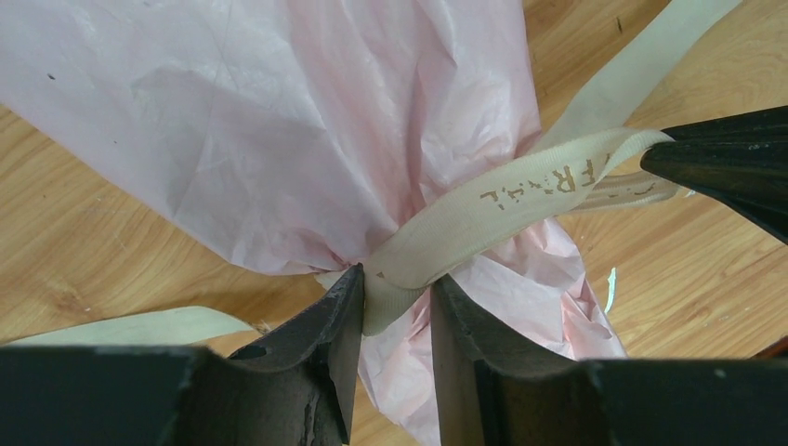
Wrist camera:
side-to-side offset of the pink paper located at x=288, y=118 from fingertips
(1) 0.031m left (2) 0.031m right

(1) 0.031m left

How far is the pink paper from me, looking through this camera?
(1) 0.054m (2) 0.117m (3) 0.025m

(2) 0.117m

